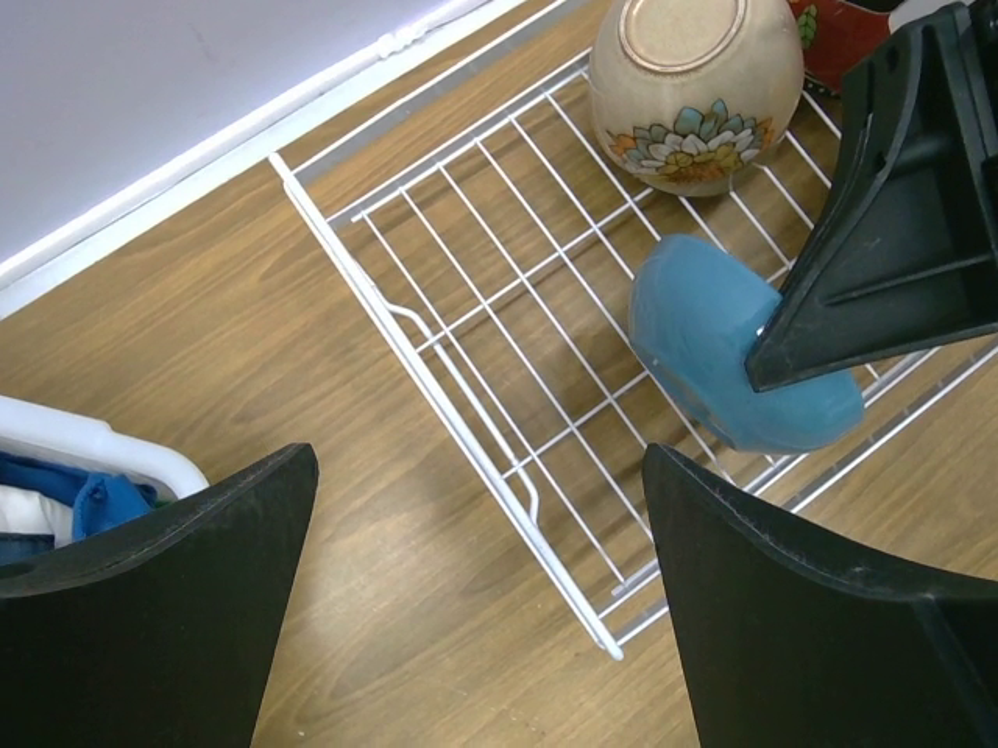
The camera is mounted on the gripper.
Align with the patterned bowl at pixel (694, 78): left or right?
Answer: Easy: right.
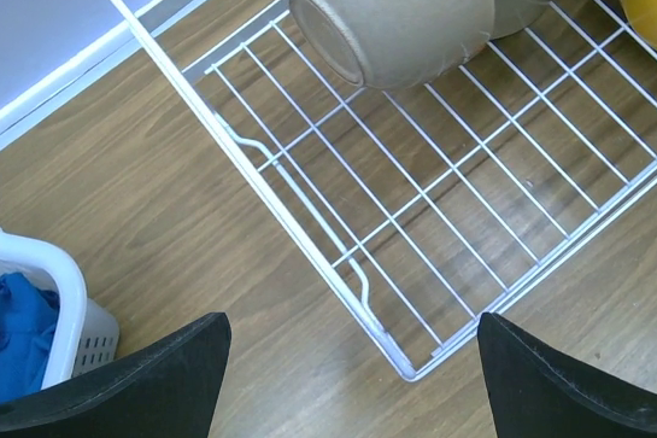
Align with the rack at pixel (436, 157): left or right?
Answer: Easy: right.
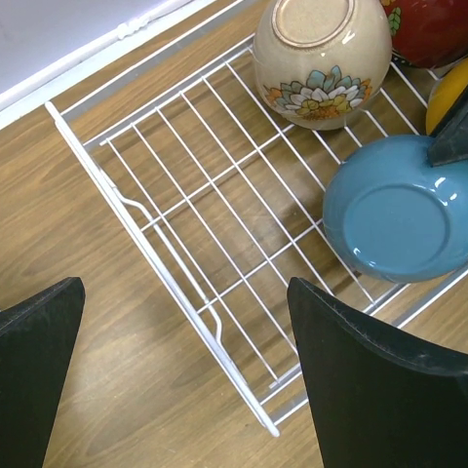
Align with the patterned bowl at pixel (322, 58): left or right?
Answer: Easy: right.
